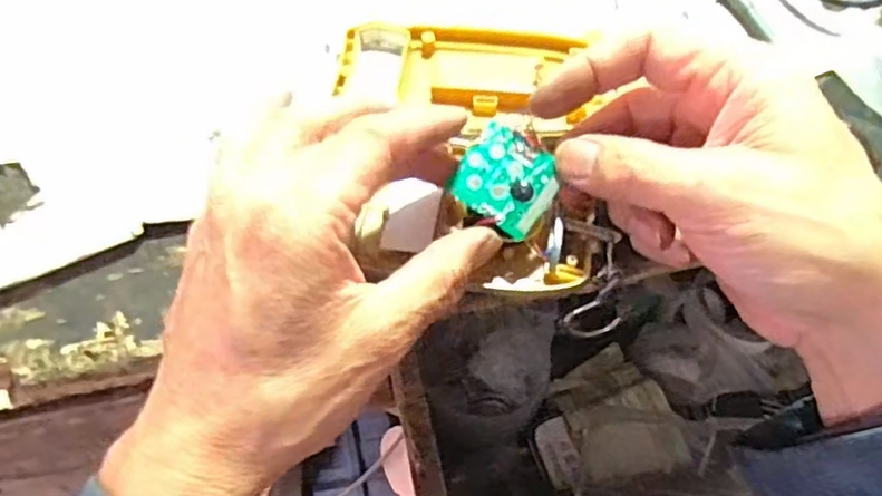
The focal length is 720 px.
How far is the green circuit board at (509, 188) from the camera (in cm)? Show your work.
Opposite edges: (466, 149), (550, 207)
Actual size ≈ 4.0 cm
Apparent size = √((550 - 466)² + (207 - 149)²) = 102 px
Distance from the camera = focal length × actual size / apparent size = 720 × 4.0 / 102 = 28.2 cm
